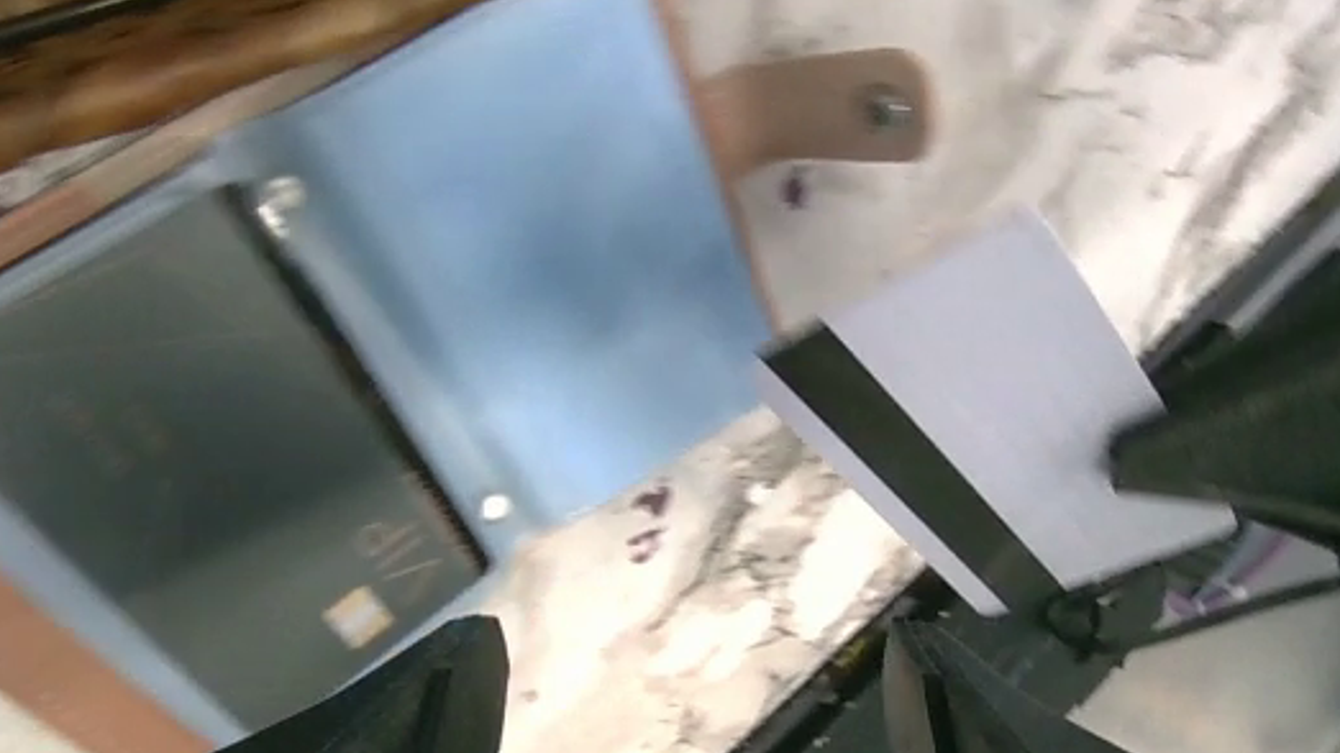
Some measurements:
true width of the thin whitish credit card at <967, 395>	5.2 centimeters.
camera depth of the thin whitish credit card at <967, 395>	16.6 centimeters.
